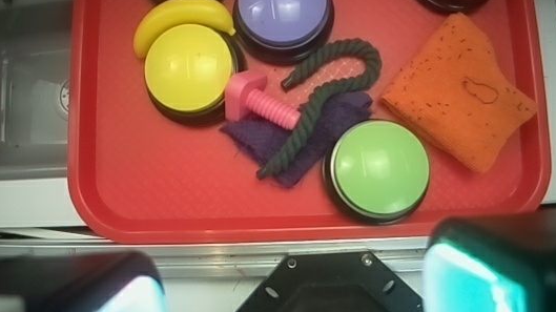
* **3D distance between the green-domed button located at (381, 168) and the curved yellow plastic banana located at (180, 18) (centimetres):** 20.5
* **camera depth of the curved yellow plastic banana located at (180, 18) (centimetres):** 28.5
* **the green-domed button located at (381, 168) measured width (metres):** 0.079
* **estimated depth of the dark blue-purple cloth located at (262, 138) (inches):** 11.6
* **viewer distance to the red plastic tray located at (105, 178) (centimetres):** 30.6
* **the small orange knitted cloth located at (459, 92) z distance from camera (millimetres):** 281
